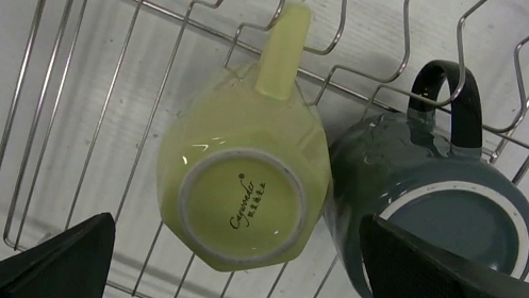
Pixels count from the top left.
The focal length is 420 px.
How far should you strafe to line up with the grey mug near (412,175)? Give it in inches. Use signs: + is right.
+2.9
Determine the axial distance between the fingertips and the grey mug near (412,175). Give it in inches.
1.0
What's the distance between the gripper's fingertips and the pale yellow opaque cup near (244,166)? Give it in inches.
0.6
